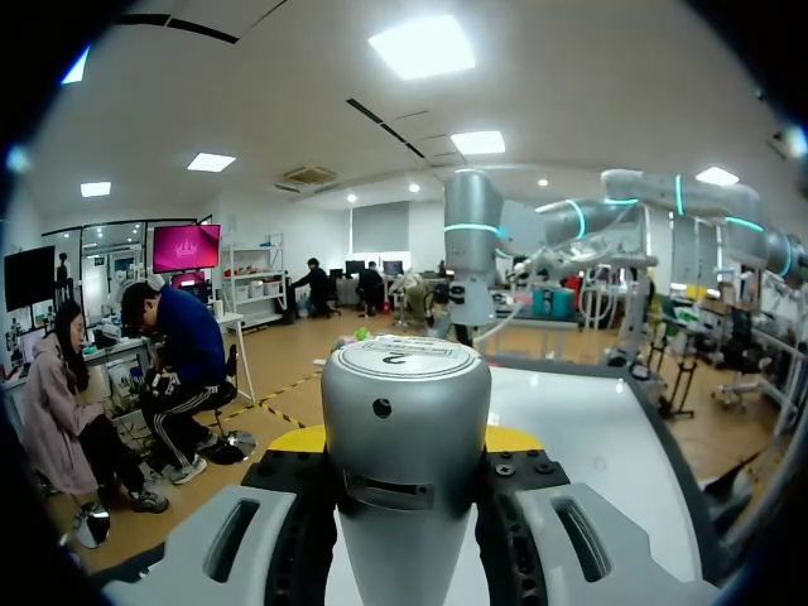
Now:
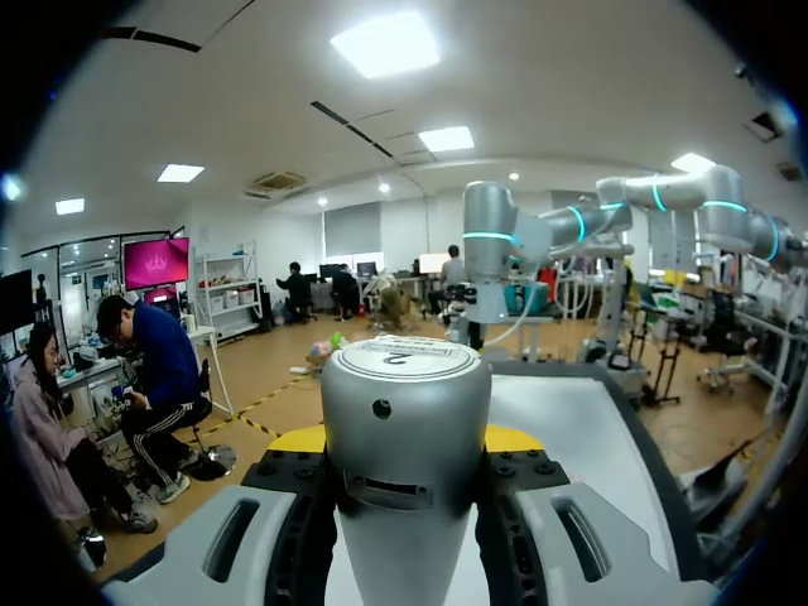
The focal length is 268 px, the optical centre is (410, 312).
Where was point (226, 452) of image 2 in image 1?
[246, 438]
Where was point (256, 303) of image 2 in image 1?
[281, 295]
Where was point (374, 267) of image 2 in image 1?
[400, 265]
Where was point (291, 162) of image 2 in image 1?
[323, 157]
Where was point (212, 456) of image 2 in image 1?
[232, 441]
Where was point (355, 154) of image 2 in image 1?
[387, 153]
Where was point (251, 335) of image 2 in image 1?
[275, 325]
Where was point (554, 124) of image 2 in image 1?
[584, 132]
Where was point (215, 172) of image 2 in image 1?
[246, 163]
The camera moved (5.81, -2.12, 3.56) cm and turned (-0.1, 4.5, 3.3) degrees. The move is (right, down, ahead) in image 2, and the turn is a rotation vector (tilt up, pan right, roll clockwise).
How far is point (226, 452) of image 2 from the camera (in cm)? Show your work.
In image 1: (246, 438)
Lens distortion: too large to triangulate
Depth ≈ 123.5 cm
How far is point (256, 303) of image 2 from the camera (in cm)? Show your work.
In image 1: (281, 295)
Lens distortion: too large to triangulate
Depth ≈ 439.9 cm
